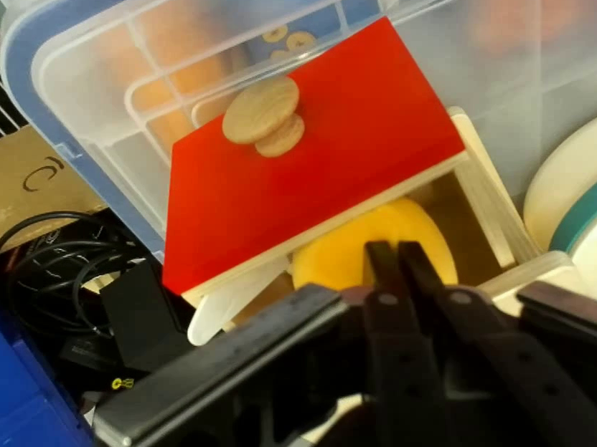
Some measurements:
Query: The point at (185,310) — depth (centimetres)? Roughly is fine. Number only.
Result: 48
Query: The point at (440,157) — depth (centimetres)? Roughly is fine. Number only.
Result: 17
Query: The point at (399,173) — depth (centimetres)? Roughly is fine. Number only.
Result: 17
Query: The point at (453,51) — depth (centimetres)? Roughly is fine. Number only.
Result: 26
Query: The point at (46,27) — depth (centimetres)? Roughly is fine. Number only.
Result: 21
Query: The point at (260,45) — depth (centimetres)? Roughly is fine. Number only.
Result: 23
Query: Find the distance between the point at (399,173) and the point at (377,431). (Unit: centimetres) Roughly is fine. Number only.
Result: 10
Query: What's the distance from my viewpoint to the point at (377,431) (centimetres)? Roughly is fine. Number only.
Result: 8
